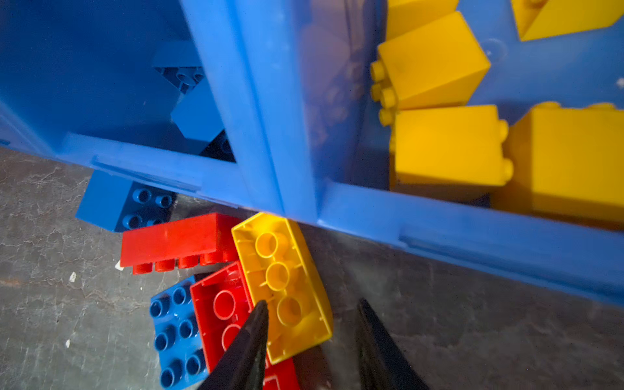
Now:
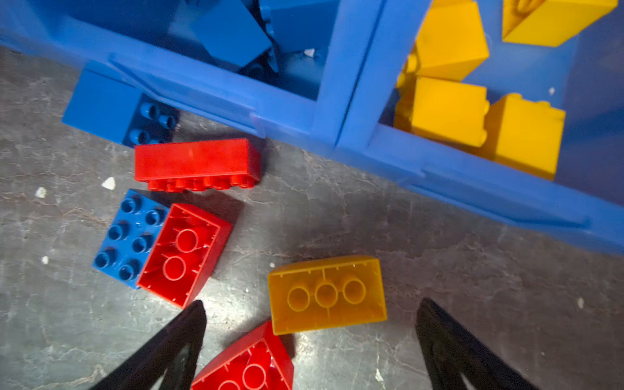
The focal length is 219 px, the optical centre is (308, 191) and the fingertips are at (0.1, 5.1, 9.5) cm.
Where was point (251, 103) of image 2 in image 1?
[197, 181]
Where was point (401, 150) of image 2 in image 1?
[368, 214]
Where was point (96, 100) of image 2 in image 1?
[99, 194]
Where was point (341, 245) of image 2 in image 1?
[343, 328]
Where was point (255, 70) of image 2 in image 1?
[226, 141]
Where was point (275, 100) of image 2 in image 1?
[218, 174]
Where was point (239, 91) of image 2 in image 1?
[187, 171]
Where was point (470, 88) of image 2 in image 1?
[471, 110]
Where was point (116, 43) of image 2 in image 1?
[96, 147]
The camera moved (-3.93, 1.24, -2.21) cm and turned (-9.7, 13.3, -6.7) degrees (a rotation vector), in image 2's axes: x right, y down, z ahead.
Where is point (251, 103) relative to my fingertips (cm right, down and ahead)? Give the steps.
Match in image 1: (197, 181)
Lens distortion: small
Without the rotation = (197, 181) rotated by (9.7, -13.3, 6.7) degrees = (123, 119)
Shift in x = 123 - 251 = -128 px
Pixels from centre = 123 - 308 = -185 px
Depth = (focal length * move right - pixels from centre * move ahead) / shift = (219 * (-3.93) - (-185) * (-2.21)) / (-128) = (-860.67 - 408.85) / (-128) = -1269.52 / (-128) = 9.9 cm
Right of the camera: about -2.6 cm
Down from the camera: about -3.7 cm
From the fingertips = (right, down, depth) - fingertips = (-2.6, -3.7, 9.9) - (0.1, 5.1, 9.5) = (-2.7, -8.8, 0.4) cm
Between the fingers? no
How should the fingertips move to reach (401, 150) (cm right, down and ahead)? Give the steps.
Match in image 1: (368, 214)
Lens distortion: small
Without the rotation = (368, 214) rotated by (9.7, -13.3, 6.7) degrees = (315, 180)
Shift in x = 315 - 401 = -86 px
Pixels from centre = 315 - 308 = 7 px
Depth = (focal length * move right - pixels from centre * move ahead) / shift = (219 * (-3.93) - 7 * (-2.21)) / (-86) = (-860.67 - (-15.47)) / (-86) = -845.2 / (-86) = 9.8 cm
Right of the camera = (x - centre x) * depth / focal length = (401 - 308) * 9.8 / 219 = 4.2 cm
Down from the camera = (y - centre y) * depth / focal length = (150 - 191) * 9.8 / 219 = -1.8 cm
From the fingertips = (right, down, depth) - fingertips = (4.2, -1.8, 9.8) - (0.1, 5.1, 9.5) = (4.1, -6.9, 0.3) cm
Between the fingers? no
